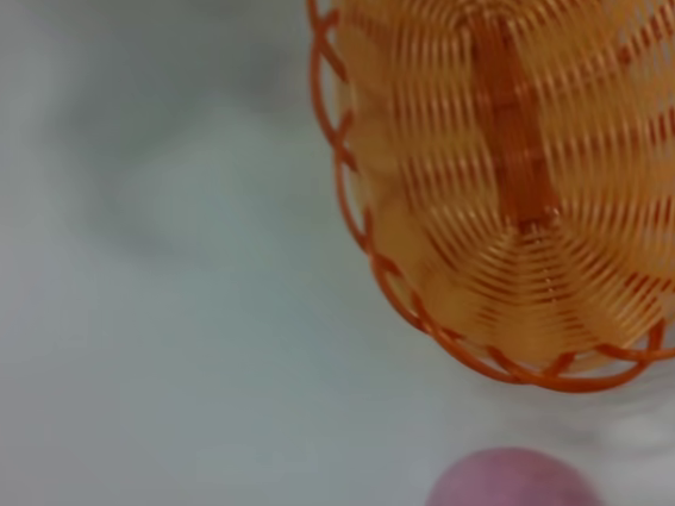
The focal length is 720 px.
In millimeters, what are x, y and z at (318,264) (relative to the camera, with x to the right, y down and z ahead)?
(-6, 4, 237)

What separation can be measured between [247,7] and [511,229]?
12.1cm

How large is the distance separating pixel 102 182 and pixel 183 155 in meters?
0.029

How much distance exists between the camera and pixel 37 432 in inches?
9.28

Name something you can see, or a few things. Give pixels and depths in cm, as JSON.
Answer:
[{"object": "basket", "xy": [526, 169], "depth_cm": 22.9}, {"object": "peach", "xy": [517, 495], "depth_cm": 20.6}]

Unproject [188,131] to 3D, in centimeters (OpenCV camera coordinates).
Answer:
(-5.1, -4.2, 25.0)

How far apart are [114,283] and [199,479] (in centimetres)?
6.9

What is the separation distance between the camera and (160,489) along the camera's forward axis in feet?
0.752

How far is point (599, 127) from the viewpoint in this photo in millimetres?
225

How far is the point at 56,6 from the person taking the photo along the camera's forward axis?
262 mm

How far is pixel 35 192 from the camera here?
0.250m

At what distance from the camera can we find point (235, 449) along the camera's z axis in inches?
9.03

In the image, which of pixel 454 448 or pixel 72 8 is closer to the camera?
pixel 454 448

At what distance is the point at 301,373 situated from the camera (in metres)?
0.232

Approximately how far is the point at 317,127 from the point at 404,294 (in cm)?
7.5

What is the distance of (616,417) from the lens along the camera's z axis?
221 mm
